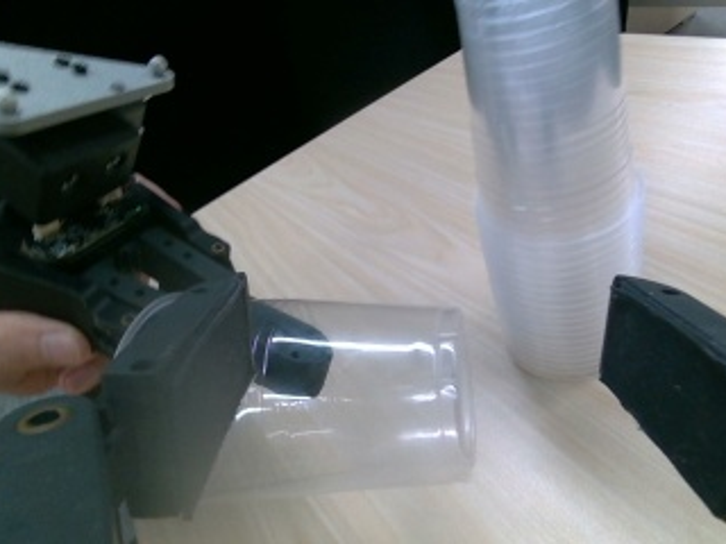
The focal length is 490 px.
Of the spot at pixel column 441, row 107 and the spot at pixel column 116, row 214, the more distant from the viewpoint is the spot at pixel column 441, row 107.
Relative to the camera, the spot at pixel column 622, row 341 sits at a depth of 9.0 cm.
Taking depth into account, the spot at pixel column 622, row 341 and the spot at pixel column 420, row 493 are 17.0 cm apart.
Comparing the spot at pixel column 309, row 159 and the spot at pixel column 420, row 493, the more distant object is the spot at pixel column 309, row 159.
